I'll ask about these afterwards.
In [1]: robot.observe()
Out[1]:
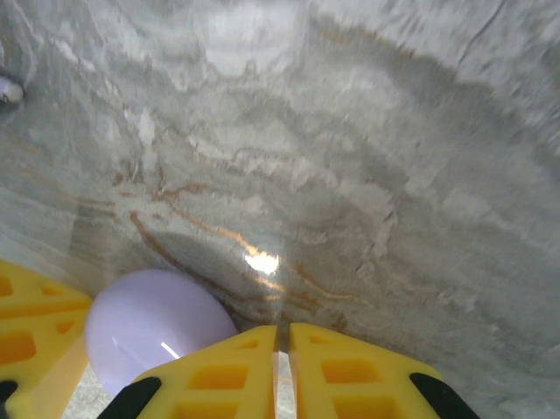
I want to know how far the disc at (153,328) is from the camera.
The disc at (153,328) sits about 8.6 centimetres away.
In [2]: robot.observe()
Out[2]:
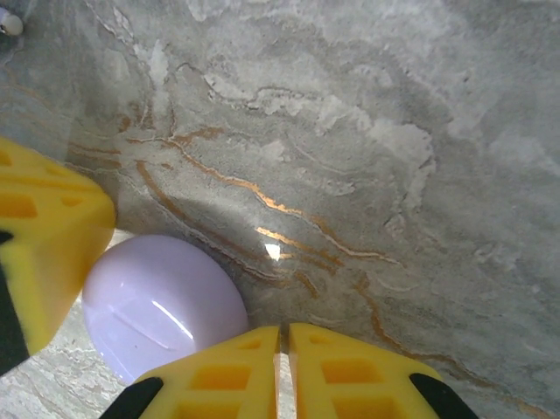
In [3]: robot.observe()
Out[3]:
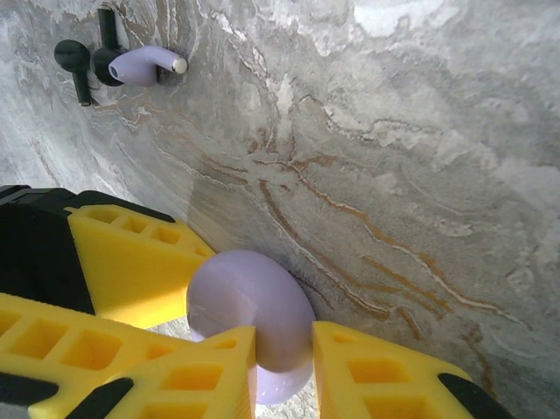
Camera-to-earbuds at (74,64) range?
17.3 centimetres or so.
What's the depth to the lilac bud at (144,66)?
It's about 12.5 centimetres away.
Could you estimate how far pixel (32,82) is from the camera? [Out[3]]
Roughly 26.6 centimetres.
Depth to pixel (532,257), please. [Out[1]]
The camera is 6.6 centimetres from pixel (532,257).
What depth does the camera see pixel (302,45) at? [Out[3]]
That's 8.4 centimetres.
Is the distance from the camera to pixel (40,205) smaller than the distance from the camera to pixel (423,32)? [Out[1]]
No.
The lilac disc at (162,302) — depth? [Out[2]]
Estimated at 8.1 centimetres.
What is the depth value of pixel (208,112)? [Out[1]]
Roughly 8.3 centimetres from the viewpoint.
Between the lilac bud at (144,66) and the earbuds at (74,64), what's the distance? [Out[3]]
~7.6 centimetres
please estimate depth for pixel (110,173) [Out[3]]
Roughly 19.5 centimetres from the viewpoint.
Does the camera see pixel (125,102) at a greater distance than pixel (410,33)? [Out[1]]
Yes.
